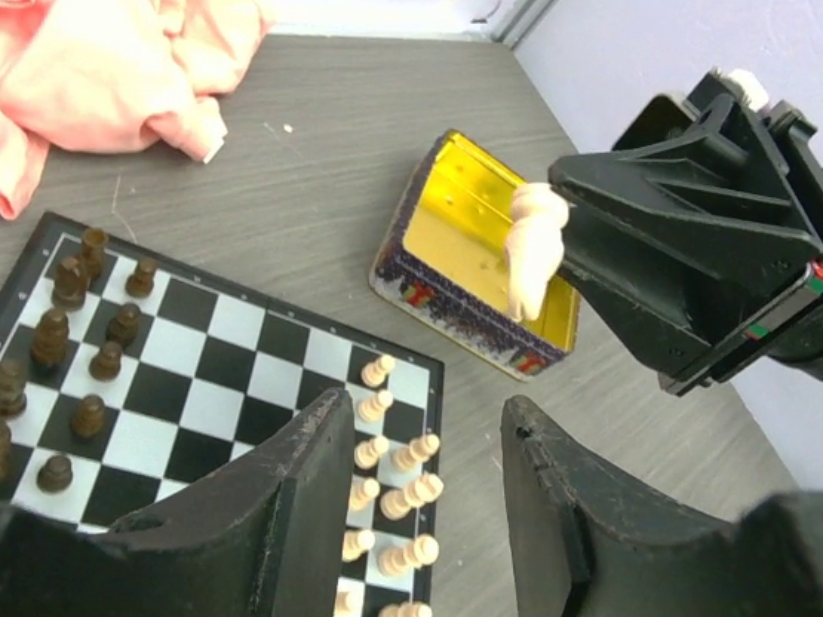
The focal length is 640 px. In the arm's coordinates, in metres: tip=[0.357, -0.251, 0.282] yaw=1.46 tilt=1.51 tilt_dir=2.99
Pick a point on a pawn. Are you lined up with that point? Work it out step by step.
Pawn: at (106, 364)
Spot straight below the gripper: (169, 616)
Gap right in the image ≈ -0.068 m
Gap up in the image ≈ 0.111 m
Image right, in the arm's axes = (cos(yaw), sin(yaw)) = (cos(1.46), sin(1.46)) = (0.111, 0.994)
Image up, in the arm's axes = (-sin(yaw), cos(yaw)) = (-0.994, 0.111)
Move = gap right * image right + gap up * image up = -0.068 * (0.111, 0.994) + 0.111 * (-0.994, 0.111) = (-0.118, -0.055) m
Target = tip + move = (0.357, -0.251) + (-0.118, -0.055) = (0.239, -0.306) m
Length of the move = sqrt((-0.118)^2 + (-0.055)^2) = 0.130 m
Lined up (within 0.02 m)? 0.130 >= 0.02, so no
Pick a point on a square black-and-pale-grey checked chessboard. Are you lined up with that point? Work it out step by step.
Square black-and-pale-grey checked chessboard: at (233, 359)
Spot straight below the gripper: (169, 616)
Gap right in the image ≈ 0.000 m
Gap up in the image ≈ 0.146 m
Image right, in the arm's axes = (cos(yaw), sin(yaw)) = (cos(1.46), sin(1.46)) = (0.111, 0.994)
Image up, in the arm's axes = (-sin(yaw), cos(yaw)) = (-0.994, 0.111)
Move = gap right * image right + gap up * image up = 0.000 * (0.111, 0.994) + 0.146 * (-0.994, 0.111) = (-0.145, 0.016) m
Target = tip + move = (0.357, -0.251) + (-0.145, 0.016) = (0.212, -0.235) m
Length of the move = sqrt((-0.145)^2 + 0.016^2) = 0.146 m
Lined up (within 0.02 m)? 0.146 >= 0.02, so no
